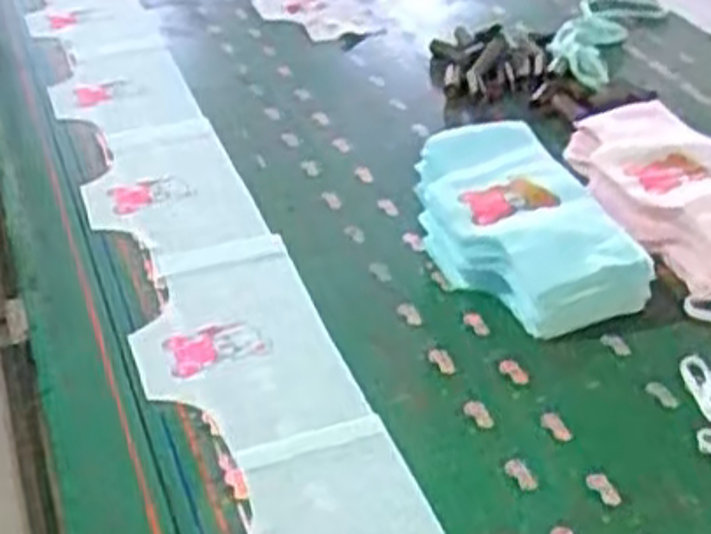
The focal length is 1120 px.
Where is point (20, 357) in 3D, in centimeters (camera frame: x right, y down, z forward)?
(-31.6, 8.6, 107.9)

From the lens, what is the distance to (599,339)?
38.42 inches

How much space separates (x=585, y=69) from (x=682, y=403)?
61.6 centimetres

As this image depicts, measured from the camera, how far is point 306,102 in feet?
4.60

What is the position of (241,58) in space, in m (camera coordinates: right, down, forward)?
(-0.156, -0.286, 1.559)

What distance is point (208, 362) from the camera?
99.1 cm

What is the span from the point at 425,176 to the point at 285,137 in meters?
0.24

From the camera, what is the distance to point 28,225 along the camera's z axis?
1244 millimetres

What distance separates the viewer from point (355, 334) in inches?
39.86

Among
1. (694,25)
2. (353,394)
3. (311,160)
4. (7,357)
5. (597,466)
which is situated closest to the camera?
(597,466)

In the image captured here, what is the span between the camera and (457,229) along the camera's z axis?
3.392 ft

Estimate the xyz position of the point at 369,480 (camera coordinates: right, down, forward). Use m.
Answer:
(0.011, 0.163, 0.849)

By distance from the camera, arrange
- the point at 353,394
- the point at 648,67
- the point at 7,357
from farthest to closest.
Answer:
the point at 648,67
the point at 7,357
the point at 353,394

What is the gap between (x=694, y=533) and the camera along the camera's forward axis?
2.571ft

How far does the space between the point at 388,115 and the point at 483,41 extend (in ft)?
0.74

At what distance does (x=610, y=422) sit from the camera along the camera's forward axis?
35.12 inches

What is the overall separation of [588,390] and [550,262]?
0.407ft

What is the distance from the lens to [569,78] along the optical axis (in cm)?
137.9

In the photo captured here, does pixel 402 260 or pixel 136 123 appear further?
pixel 136 123

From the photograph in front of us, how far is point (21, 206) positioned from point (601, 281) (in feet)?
2.16

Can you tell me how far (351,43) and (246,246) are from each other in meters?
0.53

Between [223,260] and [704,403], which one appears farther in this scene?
[223,260]

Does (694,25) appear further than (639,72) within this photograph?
Yes
